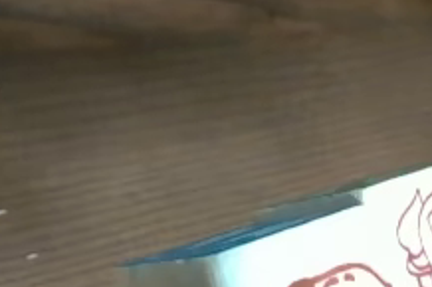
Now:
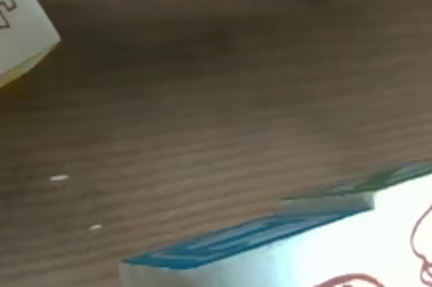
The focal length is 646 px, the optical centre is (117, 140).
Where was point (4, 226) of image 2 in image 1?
out of view
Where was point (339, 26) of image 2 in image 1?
[250, 68]
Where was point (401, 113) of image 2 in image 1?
[307, 144]
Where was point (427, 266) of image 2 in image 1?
moved
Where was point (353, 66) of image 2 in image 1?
[263, 103]
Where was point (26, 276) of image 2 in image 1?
out of view
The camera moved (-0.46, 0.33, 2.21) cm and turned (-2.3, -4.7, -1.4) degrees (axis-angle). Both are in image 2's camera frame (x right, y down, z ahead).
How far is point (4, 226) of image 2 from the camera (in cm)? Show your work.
In image 1: out of view, so can't triangulate
Depth ≈ 17.8 cm
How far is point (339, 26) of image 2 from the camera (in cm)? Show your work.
In image 1: (250, 68)
Lens distortion: small
With the camera's turn undone = (250, 68) rotated by (2.3, 4.7, 1.4) degrees = (309, 44)
Shift in x = 309 - 339 = -30 px
Pixels from centre = 309 - 117 = 192 px
Depth = (focal length × move right - pixels from centre × move ahead) / shift = (646 × (-0.46) - 192 × 2.21) / (-30) = (-297.16 - 424.32) / (-30) = -721.48 / (-30) = 24.0 cm
